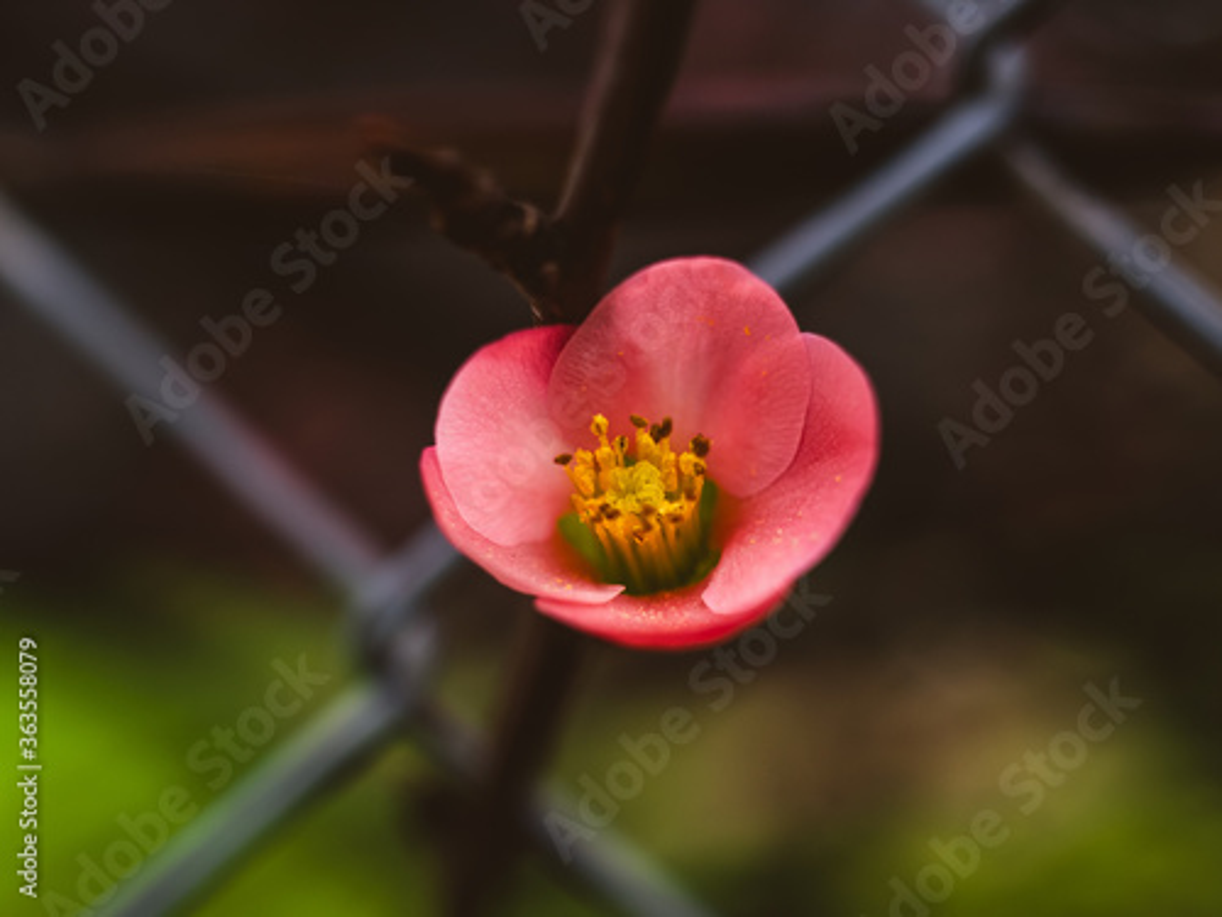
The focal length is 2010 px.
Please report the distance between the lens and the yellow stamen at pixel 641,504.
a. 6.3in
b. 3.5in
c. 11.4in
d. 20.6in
a

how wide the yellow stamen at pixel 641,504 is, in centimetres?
1.0cm

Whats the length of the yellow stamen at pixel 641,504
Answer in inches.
0.6in

